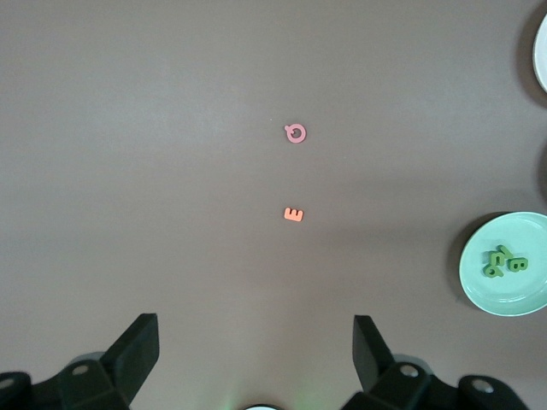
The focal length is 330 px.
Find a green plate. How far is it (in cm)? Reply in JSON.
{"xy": [480, 286], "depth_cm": 61.9}
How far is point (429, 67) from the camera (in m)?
0.554
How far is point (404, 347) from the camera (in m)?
0.659
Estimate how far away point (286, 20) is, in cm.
54.9
